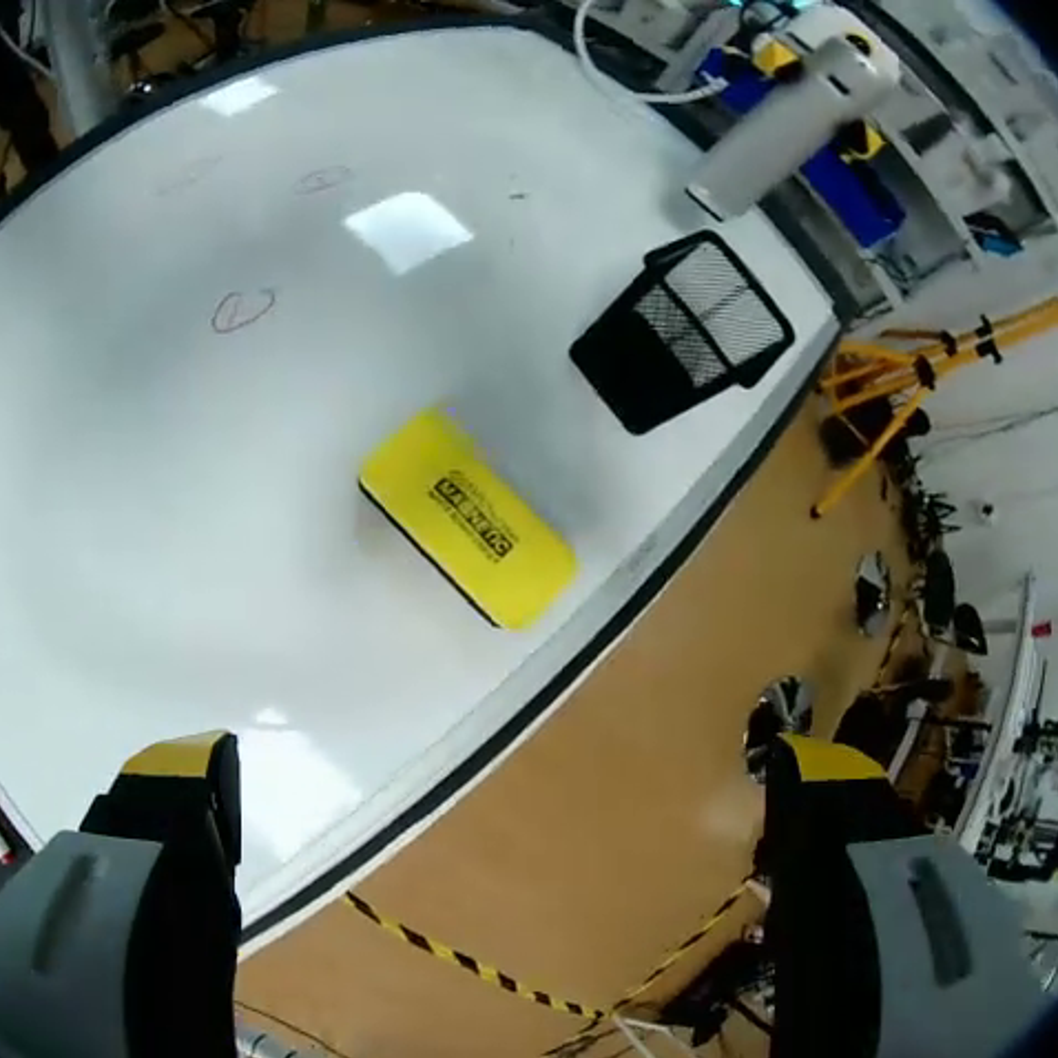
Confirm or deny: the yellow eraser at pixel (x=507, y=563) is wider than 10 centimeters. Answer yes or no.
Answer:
No
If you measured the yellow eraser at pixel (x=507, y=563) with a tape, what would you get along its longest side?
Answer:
10.9 centimeters
